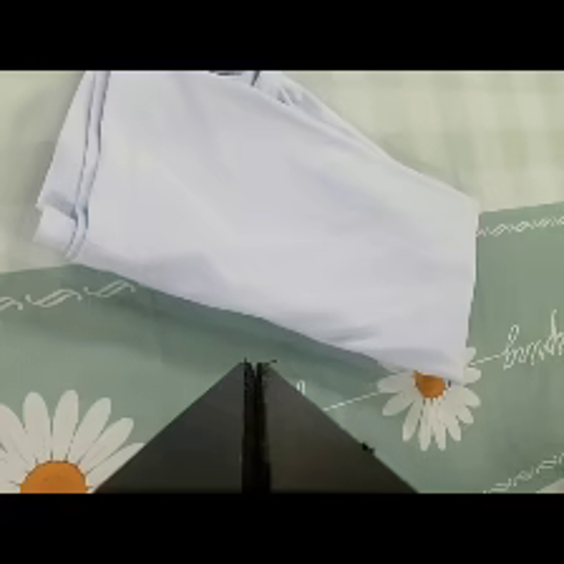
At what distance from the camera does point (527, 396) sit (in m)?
0.57

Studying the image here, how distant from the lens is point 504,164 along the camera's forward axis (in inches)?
23.70

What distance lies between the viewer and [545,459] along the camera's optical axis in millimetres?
569

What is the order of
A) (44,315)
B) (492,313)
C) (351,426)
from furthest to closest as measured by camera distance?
(492,313), (351,426), (44,315)

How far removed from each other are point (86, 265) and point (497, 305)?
0.38 m

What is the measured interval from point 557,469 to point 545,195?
27.6cm

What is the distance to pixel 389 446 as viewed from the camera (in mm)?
476

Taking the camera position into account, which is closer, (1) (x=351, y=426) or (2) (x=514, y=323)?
(1) (x=351, y=426)

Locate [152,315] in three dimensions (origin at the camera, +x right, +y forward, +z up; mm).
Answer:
(-72, 394, -16)

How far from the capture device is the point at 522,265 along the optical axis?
1.952ft

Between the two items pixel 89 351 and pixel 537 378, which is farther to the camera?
pixel 537 378

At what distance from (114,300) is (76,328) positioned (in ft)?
0.10

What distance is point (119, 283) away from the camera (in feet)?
1.27

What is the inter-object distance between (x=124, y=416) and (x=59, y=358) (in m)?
0.05

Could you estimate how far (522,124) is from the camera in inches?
24.63

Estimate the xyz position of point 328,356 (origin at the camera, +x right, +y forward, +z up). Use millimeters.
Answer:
(50, 461, -49)

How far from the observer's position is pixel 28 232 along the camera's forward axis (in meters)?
0.36

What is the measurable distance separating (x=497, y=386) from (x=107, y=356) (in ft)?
1.18

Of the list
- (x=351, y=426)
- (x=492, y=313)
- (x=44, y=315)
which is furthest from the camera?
(x=492, y=313)

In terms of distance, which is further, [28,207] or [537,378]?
[537,378]

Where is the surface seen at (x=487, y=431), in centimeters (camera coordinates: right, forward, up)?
(19.8, 53.5, -12.4)

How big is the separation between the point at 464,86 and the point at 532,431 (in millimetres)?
335

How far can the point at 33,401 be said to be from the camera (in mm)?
351
